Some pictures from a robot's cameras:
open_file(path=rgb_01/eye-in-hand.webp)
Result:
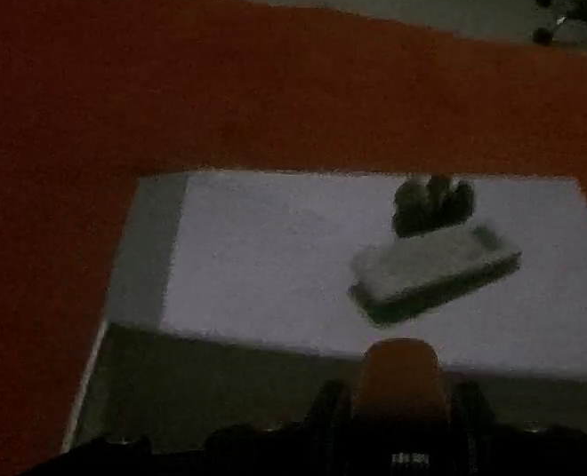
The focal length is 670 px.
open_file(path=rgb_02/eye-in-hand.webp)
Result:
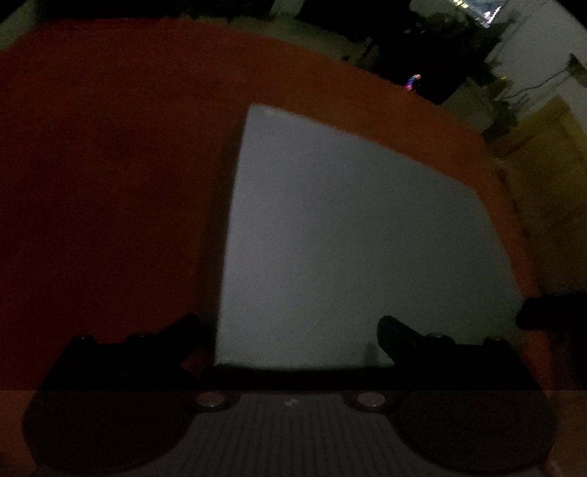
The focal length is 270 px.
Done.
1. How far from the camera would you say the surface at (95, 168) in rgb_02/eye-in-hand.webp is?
31.1 cm
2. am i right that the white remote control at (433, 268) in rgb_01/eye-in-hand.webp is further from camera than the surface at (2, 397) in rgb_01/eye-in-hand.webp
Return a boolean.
true
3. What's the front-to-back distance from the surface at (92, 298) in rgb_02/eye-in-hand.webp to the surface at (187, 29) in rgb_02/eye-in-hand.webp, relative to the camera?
30.5 cm
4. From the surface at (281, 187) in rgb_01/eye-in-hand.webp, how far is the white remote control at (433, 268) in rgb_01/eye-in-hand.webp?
15.2 cm
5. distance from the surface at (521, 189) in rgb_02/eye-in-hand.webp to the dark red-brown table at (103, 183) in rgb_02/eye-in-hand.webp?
132.4 cm
